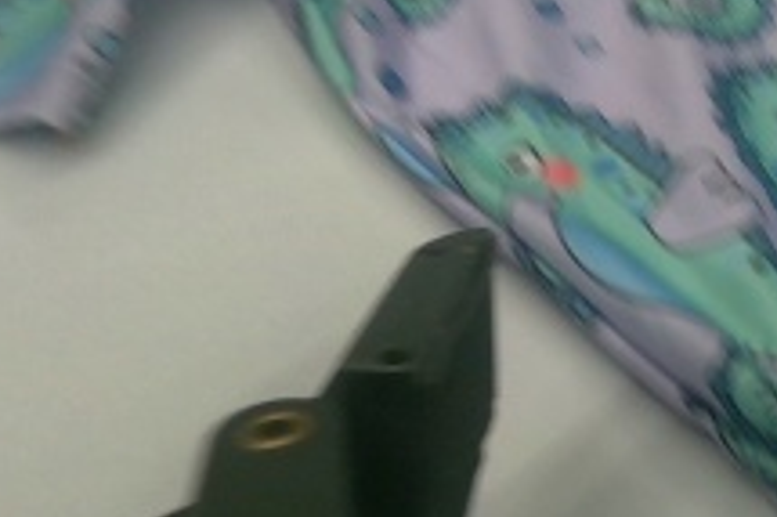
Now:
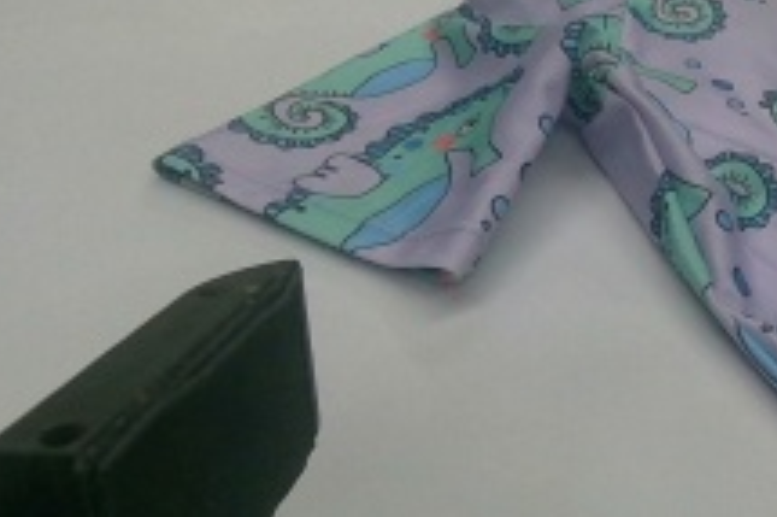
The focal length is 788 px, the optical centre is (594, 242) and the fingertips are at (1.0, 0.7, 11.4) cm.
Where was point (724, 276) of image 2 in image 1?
[370, 80]
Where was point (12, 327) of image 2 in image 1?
out of view
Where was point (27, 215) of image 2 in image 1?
out of view
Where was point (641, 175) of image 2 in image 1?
out of view
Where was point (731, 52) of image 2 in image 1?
out of view
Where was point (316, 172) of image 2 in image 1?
out of view
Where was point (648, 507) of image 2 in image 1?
[267, 326]
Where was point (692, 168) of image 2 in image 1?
out of view
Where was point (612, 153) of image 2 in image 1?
out of view
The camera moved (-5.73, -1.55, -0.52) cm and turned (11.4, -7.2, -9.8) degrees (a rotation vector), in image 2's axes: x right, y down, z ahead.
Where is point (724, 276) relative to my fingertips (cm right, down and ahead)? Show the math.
Same point in image 1: (370, 80)
Lens distortion: small
With the camera's turn undone = (370, 80) rotated by (-11.4, 7.2, 9.8) degrees = (494, 215)
Parallax in x = 494 - 724 = -230 px
Pixels from centre = 494 - 594 = -100 px
Depth = (focal length * move right - pixels from centre * move ahead) / parallax = (788 * (-5.73) - (-100) * (-0.52)) / (-230) = (-4515.24 - 52) / (-230) = -4567.24 / (-230) = 19.9 cm
Right of the camera = (x - centre x) * depth / focal length = (724 - 594) * 19.9 / 788 = 3.3 cm
Down from the camera = (y - centre y) * depth / focal length = (276 - 242) * 19.9 / 788 = 0.9 cm
From the fingertips = (right, down, depth) - fingertips = (3.3, 0.9, 19.9) - (1.0, 0.7, 11.4) = (2.3, 0.2, 8.5) cm
Is that point where the fingertips would close? no
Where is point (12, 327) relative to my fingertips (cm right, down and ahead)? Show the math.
Same point in image 1: out of view, so can't triangulate
Estimated depth ~ 18.0 cm
Right of the camera ~ -13.5 cm
Down from the camera ~ 2.0 cm
From the fingertips = (right, down, depth) - fingertips = (-13.5, 2.0, 18.0) - (1.0, 0.7, 11.4) = (-14.5, 1.3, 6.6) cm
Is that point where the fingertips would close? no
